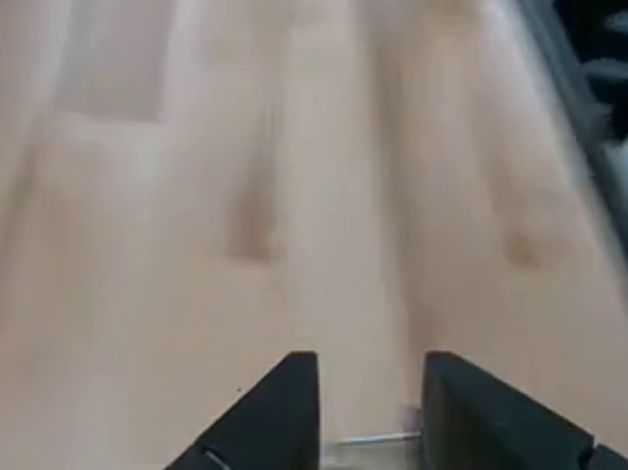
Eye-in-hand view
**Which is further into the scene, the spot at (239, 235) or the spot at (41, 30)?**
The spot at (41, 30).

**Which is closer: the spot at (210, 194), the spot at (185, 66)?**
The spot at (210, 194).

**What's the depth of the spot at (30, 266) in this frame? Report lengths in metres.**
0.230 m.

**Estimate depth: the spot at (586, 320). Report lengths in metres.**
0.268 m.

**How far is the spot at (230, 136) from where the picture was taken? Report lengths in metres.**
0.294 m.

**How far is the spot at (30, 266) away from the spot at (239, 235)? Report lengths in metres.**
0.070 m.

